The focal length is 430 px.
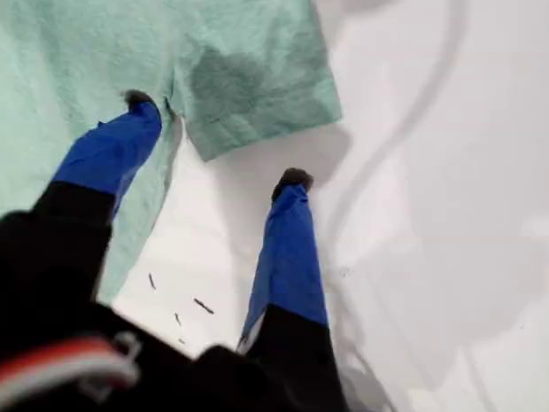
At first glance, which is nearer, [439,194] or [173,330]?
[439,194]

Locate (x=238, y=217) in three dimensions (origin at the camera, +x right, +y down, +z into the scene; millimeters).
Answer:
(-22, 7, 266)

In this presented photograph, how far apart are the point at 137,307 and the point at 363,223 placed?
0.18m

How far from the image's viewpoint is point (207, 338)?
0.31m

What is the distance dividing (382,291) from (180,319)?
0.481 feet

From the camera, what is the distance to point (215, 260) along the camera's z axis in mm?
283

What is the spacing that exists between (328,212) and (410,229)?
4.4cm

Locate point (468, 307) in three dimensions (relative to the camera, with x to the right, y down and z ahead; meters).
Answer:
(0.106, 0.055, 0.239)

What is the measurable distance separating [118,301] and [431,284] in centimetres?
22.0

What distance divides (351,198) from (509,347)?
4.70 inches

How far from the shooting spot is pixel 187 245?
0.939 feet

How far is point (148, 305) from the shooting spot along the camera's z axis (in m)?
0.32

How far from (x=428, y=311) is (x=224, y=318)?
132mm

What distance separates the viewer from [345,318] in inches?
10.38

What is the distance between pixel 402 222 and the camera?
23.1 centimetres

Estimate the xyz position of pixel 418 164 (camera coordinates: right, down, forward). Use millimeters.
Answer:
(71, -21, 216)

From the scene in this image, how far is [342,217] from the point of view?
23.9cm

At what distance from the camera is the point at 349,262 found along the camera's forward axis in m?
0.25

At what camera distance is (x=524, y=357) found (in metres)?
0.24
